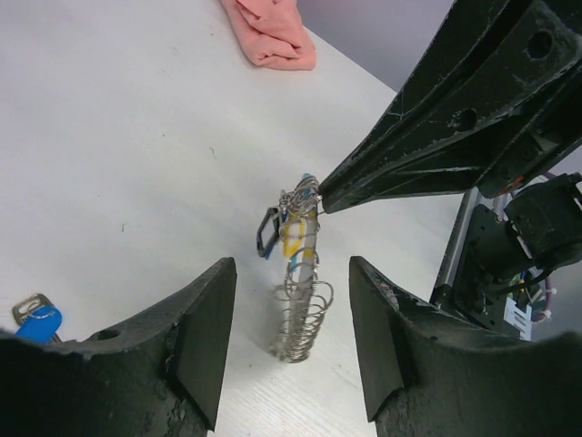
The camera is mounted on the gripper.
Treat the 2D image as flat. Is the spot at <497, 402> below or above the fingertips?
below
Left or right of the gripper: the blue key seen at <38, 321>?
left
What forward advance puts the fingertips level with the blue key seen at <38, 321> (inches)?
1.1
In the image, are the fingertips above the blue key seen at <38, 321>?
yes
